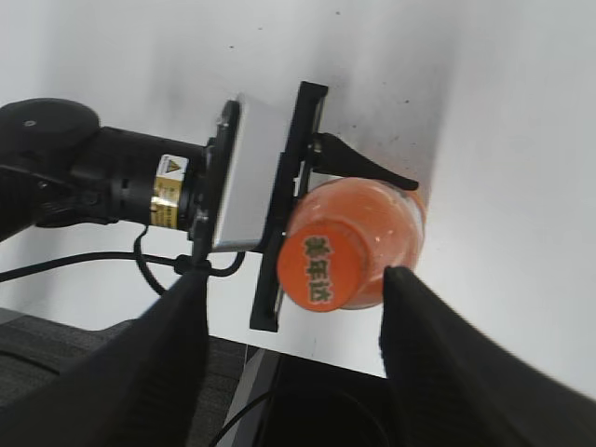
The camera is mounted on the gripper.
Prompt: 2 cm wide hole, the orange cap pass or not
Response: No.

Prompt: At what distance from the camera does the orange cap appear, in centimeters? Leave out the unit.
Response: 18

